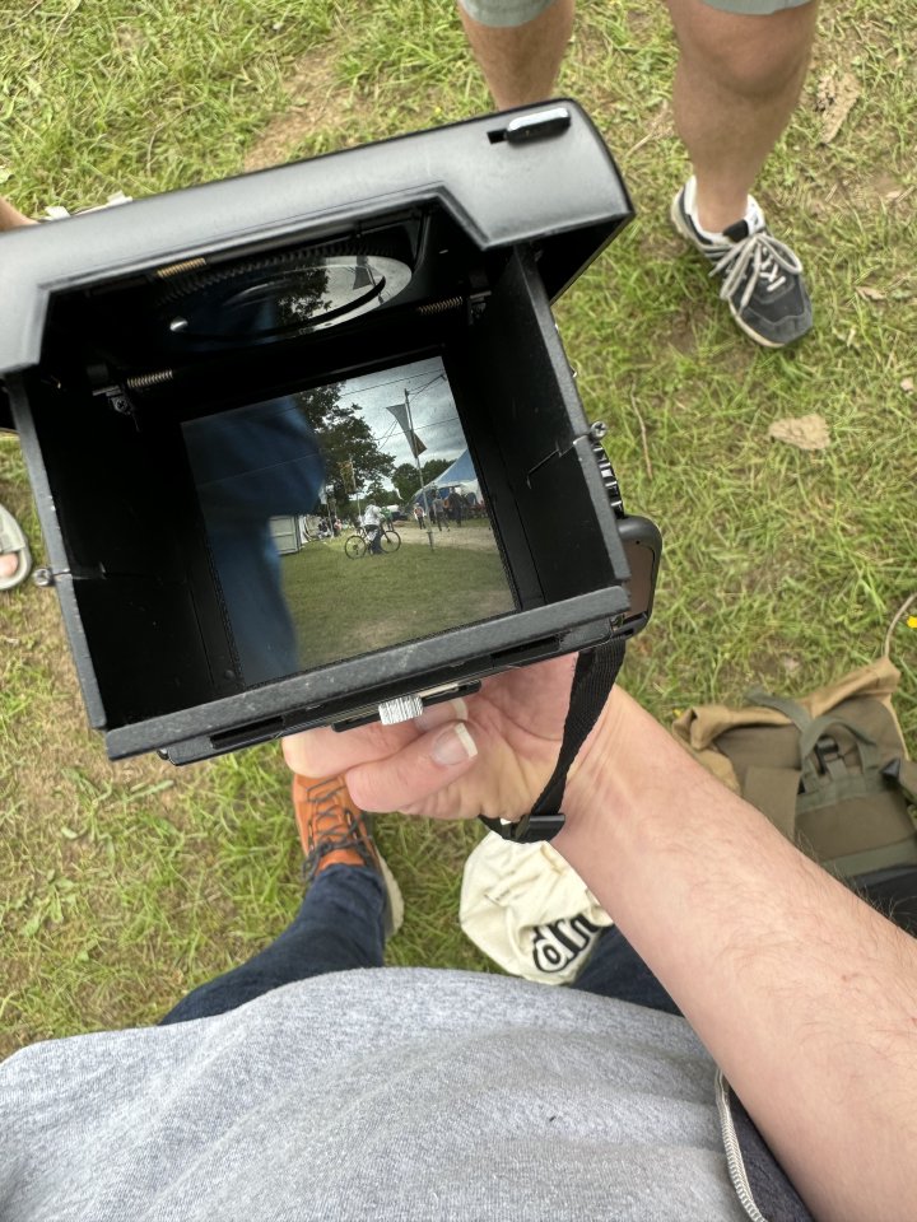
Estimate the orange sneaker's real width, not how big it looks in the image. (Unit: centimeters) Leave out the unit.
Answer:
9.7
